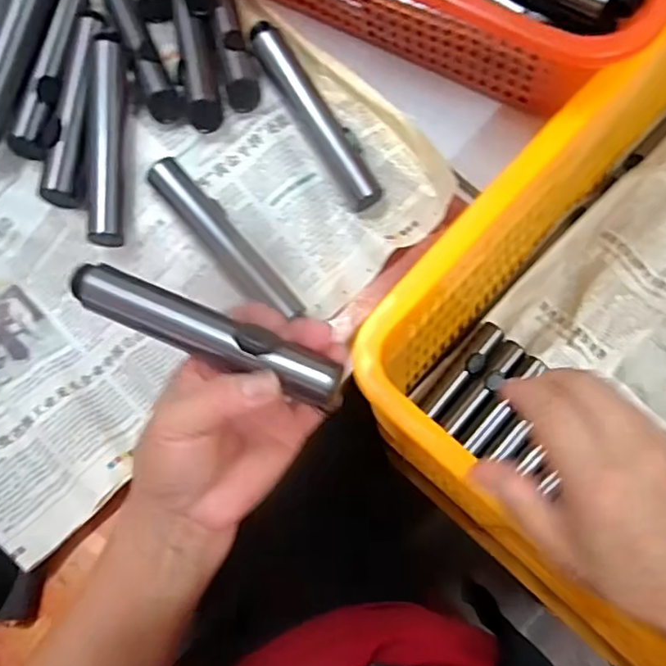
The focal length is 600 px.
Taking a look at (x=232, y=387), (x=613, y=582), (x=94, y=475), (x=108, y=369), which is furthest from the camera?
(x=108, y=369)

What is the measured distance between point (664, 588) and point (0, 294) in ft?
1.53

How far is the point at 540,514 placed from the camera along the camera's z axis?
0.26m

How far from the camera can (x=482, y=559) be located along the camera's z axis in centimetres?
42.1

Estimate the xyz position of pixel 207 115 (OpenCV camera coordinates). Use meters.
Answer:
(-0.088, -0.151, 0.457)

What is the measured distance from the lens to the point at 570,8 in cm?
47.1

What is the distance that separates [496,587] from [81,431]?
313 millimetres

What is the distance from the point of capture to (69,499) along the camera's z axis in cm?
40.8

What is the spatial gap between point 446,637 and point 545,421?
0.675 ft

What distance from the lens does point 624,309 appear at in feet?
2.01

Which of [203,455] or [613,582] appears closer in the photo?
[613,582]

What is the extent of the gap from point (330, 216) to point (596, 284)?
1.041 ft

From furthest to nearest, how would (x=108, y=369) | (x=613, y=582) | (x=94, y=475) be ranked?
(x=108, y=369)
(x=94, y=475)
(x=613, y=582)

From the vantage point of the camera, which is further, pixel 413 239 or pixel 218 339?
pixel 413 239

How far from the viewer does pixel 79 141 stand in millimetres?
461

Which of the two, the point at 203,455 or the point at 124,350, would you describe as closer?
the point at 203,455

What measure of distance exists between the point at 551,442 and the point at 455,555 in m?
0.20

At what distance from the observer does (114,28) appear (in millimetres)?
517

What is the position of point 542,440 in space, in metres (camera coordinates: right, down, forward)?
(0.094, 0.049, 0.262)

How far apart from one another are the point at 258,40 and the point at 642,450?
0.39 meters

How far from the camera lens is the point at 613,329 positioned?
607mm

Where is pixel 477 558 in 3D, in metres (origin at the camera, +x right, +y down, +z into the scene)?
(0.106, 0.166, 0.421)

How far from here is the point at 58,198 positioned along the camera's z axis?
450 millimetres
